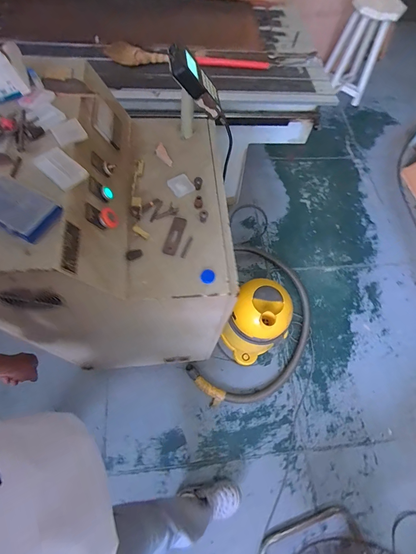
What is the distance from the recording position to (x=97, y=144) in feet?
2.06

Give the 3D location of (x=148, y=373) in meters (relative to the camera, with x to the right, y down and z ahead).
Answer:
(-0.278, 0.453, 1.368)

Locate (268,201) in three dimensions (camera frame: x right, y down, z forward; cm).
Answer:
(40.2, -50.3, 194.9)

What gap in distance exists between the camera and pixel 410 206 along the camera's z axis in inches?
78.83

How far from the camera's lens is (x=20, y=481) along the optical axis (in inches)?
10.05

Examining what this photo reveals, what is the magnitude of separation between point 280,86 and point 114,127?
92.0 centimetres

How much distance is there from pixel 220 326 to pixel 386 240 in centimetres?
156.4

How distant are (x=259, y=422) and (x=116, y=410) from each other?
657mm

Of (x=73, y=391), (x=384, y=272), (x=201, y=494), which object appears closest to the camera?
(x=201, y=494)

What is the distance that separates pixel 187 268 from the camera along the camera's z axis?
2.080 feet

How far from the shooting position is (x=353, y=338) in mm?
1578

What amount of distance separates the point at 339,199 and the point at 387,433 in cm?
143.0

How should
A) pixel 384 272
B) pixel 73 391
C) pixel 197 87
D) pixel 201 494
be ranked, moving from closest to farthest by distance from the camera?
pixel 197 87, pixel 201 494, pixel 73 391, pixel 384 272

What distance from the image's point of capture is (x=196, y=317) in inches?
28.40

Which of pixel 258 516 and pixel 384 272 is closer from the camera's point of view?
pixel 258 516

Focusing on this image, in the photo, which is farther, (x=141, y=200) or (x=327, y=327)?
(x=327, y=327)

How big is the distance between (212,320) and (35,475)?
0.53m

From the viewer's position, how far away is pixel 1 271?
442 mm

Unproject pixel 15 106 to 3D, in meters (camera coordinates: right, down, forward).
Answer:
(-0.395, -0.349, 0.597)

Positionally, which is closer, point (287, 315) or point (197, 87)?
point (197, 87)

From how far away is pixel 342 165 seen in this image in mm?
2174

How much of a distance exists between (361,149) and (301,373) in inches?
71.03

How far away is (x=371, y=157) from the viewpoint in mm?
2216
